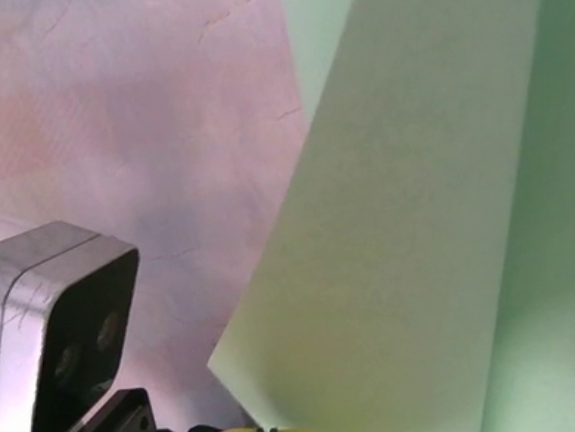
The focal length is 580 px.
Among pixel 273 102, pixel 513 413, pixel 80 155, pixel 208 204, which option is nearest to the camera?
pixel 513 413

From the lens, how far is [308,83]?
0.127 meters

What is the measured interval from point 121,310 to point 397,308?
2.78 inches

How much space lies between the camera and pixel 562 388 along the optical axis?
0.105 metres

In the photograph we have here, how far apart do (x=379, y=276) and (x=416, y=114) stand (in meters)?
0.031

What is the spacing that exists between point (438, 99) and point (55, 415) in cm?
10.1

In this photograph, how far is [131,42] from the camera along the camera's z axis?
17.3cm

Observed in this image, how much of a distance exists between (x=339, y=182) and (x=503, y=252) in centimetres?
3.1

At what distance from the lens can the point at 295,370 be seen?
0.376 ft

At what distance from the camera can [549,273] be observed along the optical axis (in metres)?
0.100

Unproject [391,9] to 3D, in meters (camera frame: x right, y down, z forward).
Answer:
(0.017, -0.034, 0.098)

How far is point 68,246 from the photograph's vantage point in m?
0.129

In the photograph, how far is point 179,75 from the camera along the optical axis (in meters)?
0.161

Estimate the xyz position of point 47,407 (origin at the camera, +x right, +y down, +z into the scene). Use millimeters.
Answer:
(-50, 40, 117)

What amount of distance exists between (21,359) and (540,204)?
9.9 cm

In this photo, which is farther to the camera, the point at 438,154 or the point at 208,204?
the point at 208,204

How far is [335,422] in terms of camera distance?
0.115m

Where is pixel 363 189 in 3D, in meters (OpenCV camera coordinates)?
(0.014, -0.005, 0.108)

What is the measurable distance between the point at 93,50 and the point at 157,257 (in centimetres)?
7.3

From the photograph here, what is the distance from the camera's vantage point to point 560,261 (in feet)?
0.322

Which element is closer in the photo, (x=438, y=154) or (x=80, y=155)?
(x=438, y=154)

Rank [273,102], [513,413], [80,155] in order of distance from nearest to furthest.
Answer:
[513,413]
[273,102]
[80,155]
